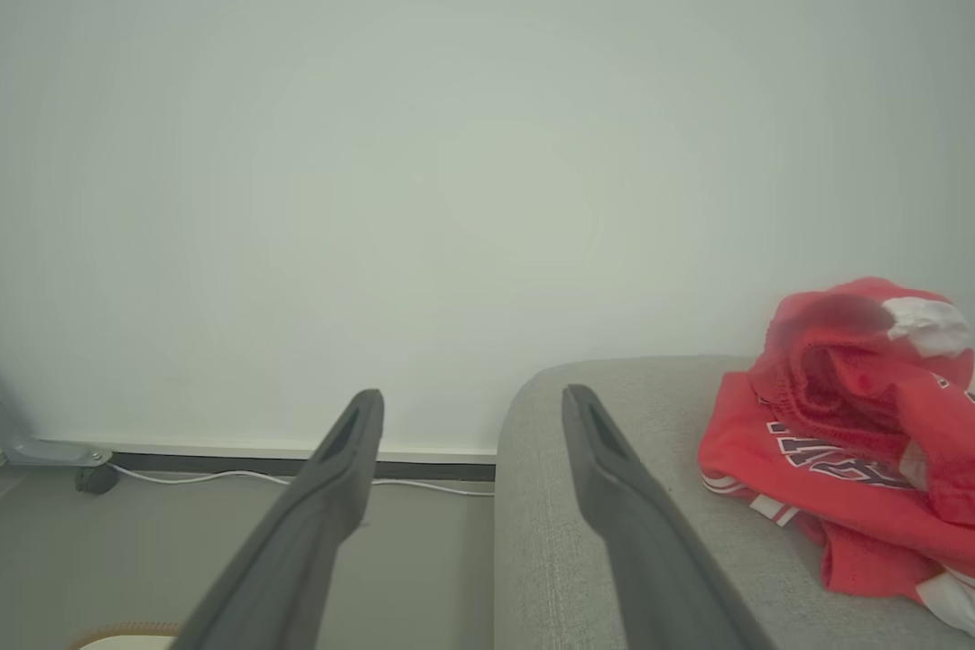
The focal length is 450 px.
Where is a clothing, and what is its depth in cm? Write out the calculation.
Pixel: (873, 443)
Edges: (850, 594), (947, 300)
Span in the image = √((947 - 850)² + (594 - 300)²) = 310 px
Physical span ≈ 17.4 cm
Depth = focal length · physical span / span in the image = 450 · 17.4 / 310 = 25.3 cm
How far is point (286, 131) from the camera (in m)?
0.565
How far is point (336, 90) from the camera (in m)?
0.538
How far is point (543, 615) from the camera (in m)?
0.290
